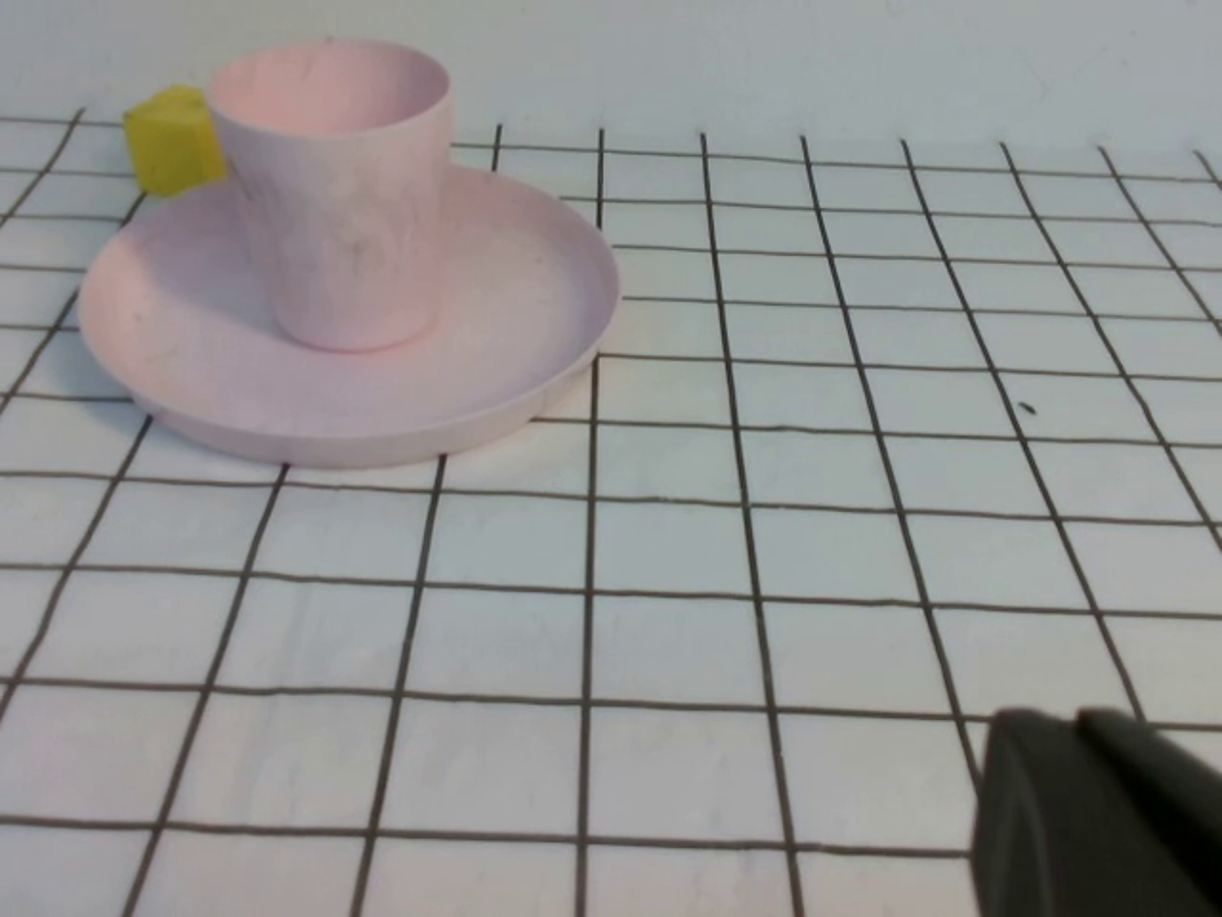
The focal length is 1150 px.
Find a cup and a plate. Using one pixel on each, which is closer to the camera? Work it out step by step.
Cup: pixel (346, 191), depth: about 37.4 cm
Plate: pixel (526, 316), depth: about 45.5 cm
Depths: 37.4 < 45.5
Closer: cup
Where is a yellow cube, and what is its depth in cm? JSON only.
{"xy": [168, 140], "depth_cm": 49.6}
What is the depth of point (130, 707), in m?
0.326
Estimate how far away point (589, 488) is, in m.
0.396
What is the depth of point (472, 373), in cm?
42.8
